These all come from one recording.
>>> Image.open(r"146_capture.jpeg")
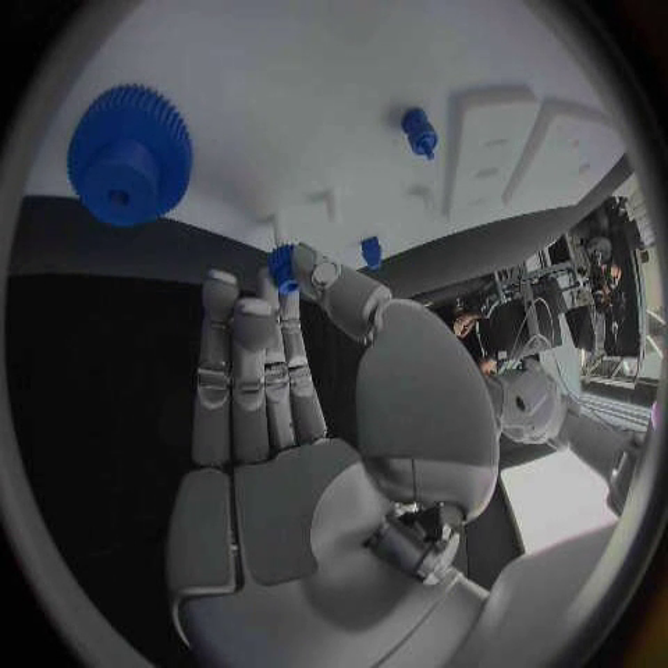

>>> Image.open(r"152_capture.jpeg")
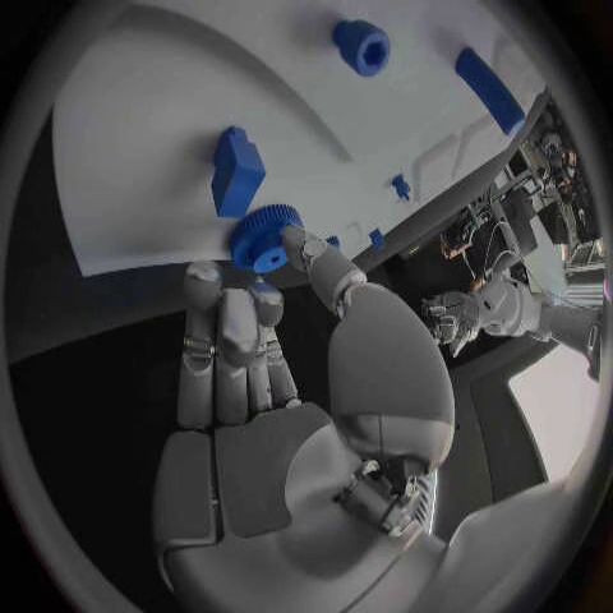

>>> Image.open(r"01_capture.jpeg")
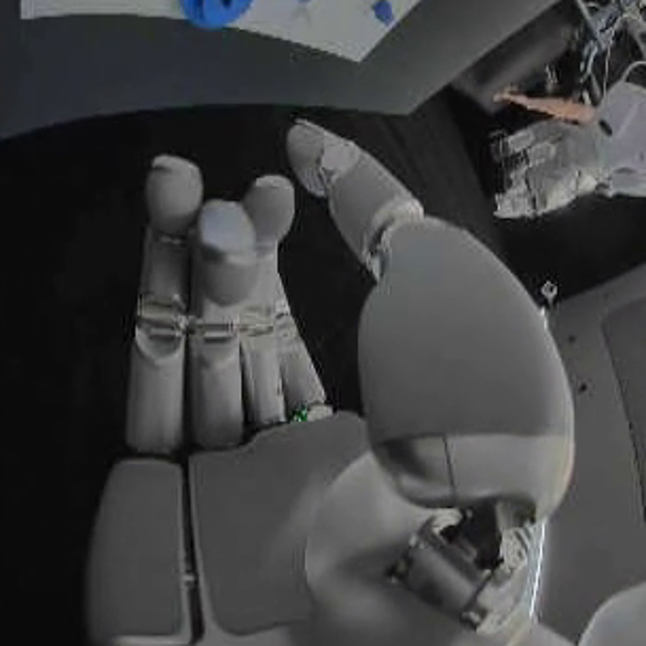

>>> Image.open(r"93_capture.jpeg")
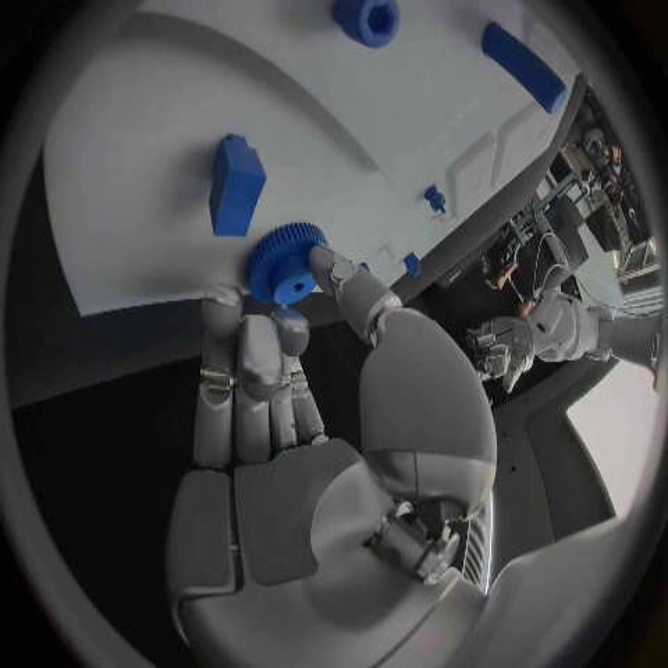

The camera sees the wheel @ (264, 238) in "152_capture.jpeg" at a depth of 11.7 cm.
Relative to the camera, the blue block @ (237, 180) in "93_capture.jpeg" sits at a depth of 4.3 cm.
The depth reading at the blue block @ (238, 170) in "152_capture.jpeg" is 4.8 cm.
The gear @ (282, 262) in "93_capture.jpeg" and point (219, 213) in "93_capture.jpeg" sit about 6.3 cm from each other.
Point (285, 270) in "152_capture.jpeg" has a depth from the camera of 24.8 cm.
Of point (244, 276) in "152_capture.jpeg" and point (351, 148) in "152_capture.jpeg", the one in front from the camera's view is point (351, 148) in "152_capture.jpeg".
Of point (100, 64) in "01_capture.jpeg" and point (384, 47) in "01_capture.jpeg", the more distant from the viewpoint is point (384, 47) in "01_capture.jpeg".
